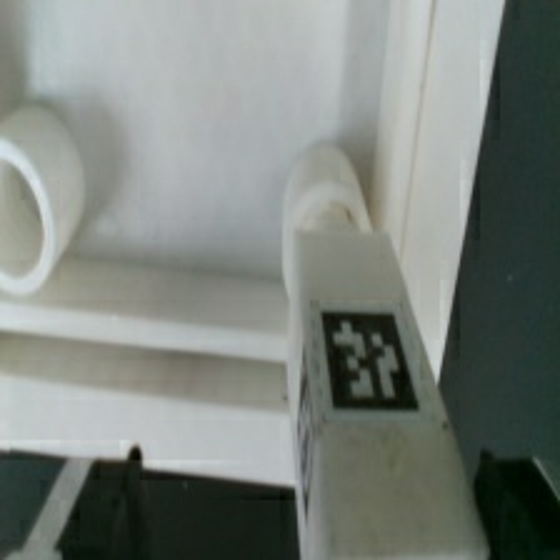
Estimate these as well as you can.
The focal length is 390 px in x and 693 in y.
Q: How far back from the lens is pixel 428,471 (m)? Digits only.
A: 0.084
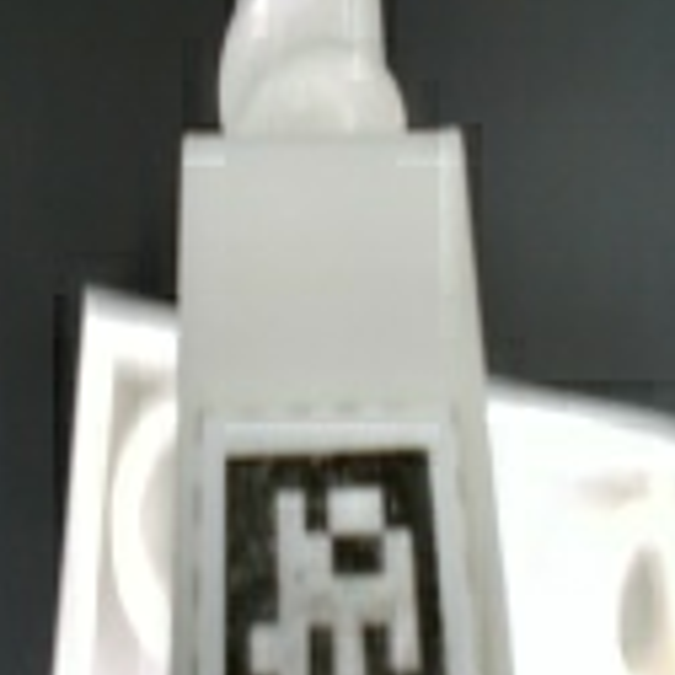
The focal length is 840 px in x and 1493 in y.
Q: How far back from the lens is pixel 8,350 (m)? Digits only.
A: 0.202
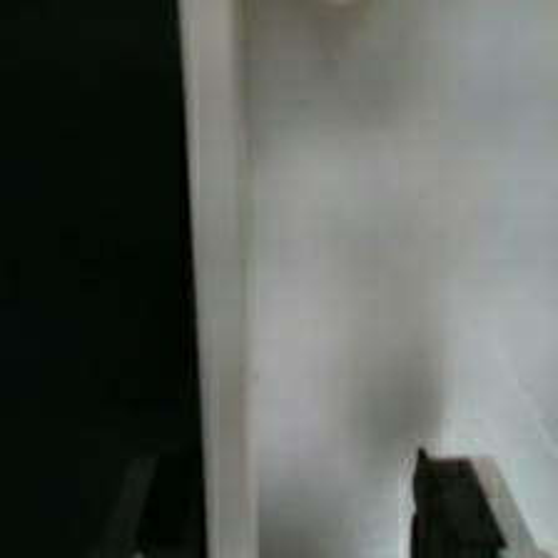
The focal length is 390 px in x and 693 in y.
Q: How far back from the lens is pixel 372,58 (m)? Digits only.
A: 0.083
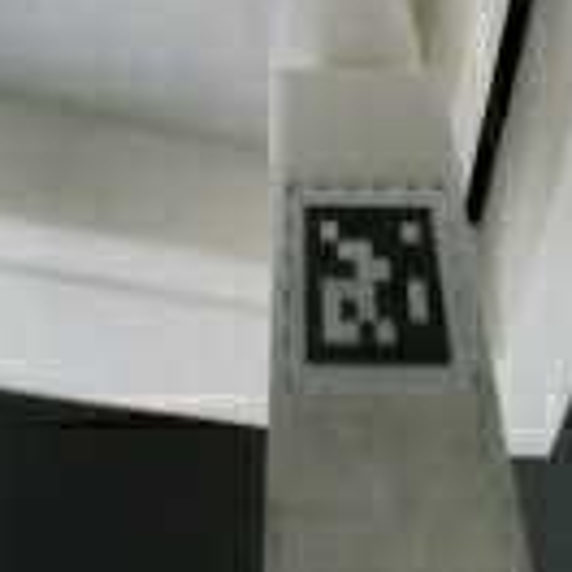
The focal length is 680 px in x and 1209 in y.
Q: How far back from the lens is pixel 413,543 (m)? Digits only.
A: 0.077
